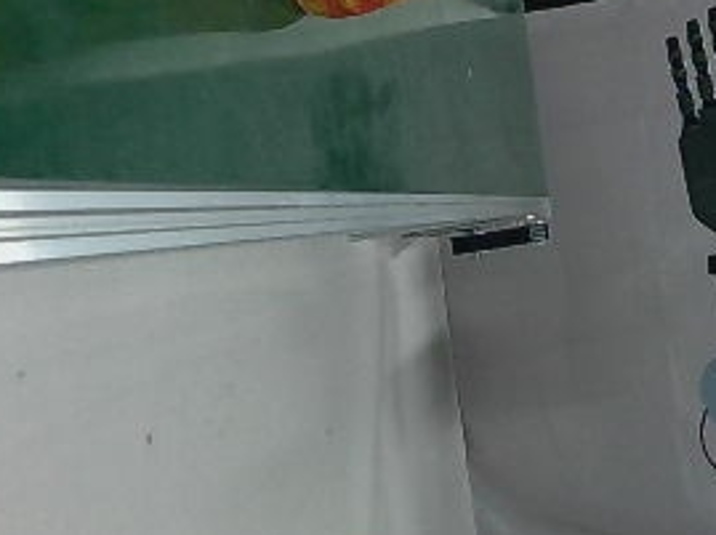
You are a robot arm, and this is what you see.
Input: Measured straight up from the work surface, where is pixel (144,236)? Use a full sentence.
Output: Relative to the work surface, the height of pixel (144,236) is 0.0 cm.
